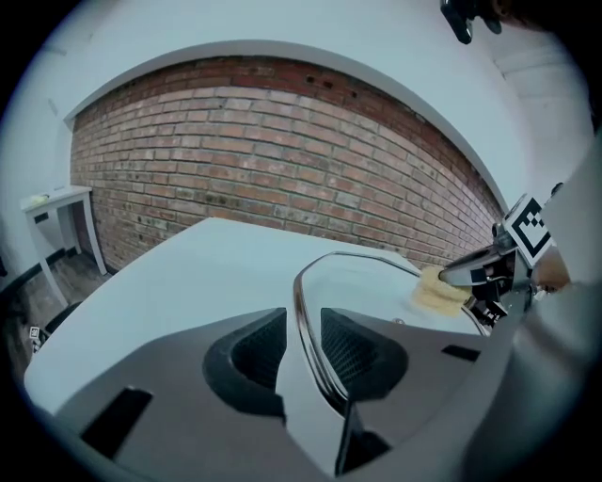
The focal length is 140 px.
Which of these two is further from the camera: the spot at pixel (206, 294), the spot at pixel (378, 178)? The spot at pixel (378, 178).
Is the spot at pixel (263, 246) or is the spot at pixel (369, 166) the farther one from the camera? The spot at pixel (369, 166).
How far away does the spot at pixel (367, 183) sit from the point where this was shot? ~568 millimetres.
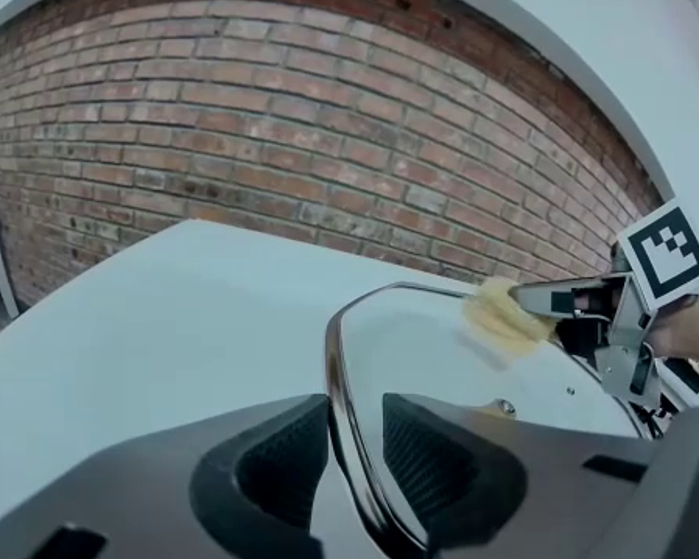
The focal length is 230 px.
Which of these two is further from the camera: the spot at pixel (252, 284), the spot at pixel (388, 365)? The spot at pixel (252, 284).
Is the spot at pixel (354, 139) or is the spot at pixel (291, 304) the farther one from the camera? The spot at pixel (354, 139).
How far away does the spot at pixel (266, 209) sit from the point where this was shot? ~551 millimetres.
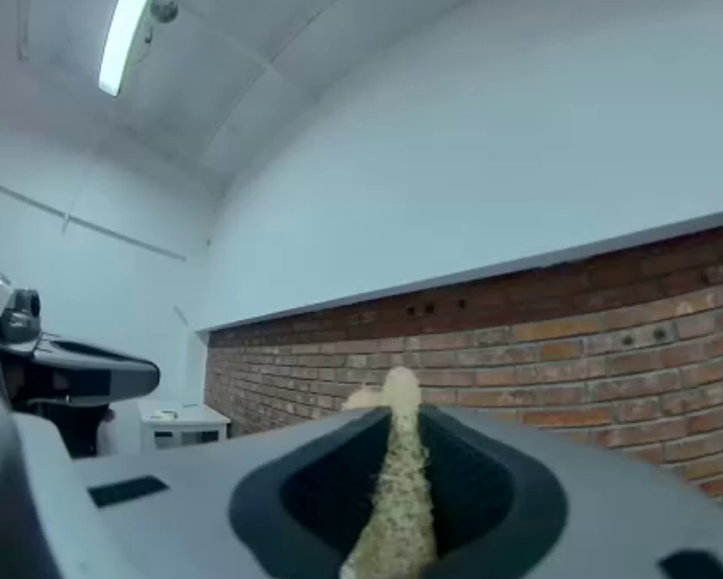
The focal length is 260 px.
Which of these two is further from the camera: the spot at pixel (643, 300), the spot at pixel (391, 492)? The spot at pixel (643, 300).
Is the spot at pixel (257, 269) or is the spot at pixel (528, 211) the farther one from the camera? The spot at pixel (257, 269).
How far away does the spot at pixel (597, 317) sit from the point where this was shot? ~489 millimetres.
